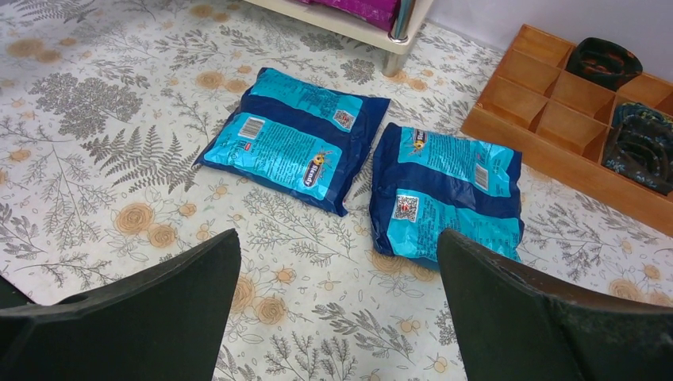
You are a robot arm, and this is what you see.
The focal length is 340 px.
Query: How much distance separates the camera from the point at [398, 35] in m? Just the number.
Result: 0.491
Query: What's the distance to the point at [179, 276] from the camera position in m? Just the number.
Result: 0.094
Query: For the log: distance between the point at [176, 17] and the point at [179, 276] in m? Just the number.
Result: 0.631
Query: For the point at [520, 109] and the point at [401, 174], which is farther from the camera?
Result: point at [520, 109]
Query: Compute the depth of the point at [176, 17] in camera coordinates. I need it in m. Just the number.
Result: 0.581
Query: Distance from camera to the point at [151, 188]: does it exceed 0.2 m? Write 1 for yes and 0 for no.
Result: 1
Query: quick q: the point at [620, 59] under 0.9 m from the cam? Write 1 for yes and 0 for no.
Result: 1
